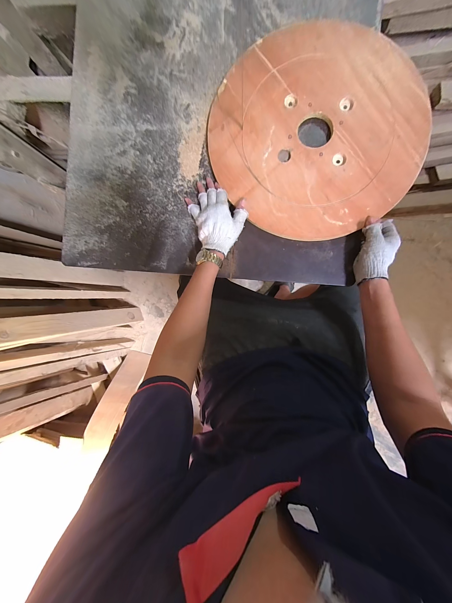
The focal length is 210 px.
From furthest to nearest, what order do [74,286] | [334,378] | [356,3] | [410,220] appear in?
[410,220]
[74,286]
[356,3]
[334,378]

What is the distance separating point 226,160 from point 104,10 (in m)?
0.480

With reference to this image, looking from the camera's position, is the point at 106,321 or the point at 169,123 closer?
the point at 169,123

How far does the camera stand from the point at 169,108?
51.8 centimetres

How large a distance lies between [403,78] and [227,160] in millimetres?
418

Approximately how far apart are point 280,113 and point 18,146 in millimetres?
704

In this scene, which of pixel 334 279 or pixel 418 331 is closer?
pixel 334 279

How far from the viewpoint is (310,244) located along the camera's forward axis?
500 mm

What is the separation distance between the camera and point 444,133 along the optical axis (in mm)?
1002

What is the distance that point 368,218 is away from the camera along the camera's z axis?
0.473 metres

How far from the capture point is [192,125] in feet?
1.696

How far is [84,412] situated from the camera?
1.277 metres

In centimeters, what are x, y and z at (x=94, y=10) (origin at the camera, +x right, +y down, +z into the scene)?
(-32.2, -71.1, 51.7)

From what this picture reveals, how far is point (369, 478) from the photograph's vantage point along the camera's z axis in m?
0.235

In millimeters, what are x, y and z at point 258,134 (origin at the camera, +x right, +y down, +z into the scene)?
(76, -388, 494)

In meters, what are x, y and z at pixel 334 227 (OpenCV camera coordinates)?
(0.249, -0.171, 0.489)

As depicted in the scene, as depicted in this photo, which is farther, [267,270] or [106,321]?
[106,321]

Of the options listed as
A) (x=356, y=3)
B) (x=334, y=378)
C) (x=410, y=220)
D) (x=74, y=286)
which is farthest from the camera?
(x=410, y=220)

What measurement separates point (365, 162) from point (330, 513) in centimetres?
62.1

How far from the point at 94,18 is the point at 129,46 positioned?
0.109m

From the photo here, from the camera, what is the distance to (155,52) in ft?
1.692

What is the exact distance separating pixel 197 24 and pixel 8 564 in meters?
2.087

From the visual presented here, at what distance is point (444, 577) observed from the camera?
6.10 inches
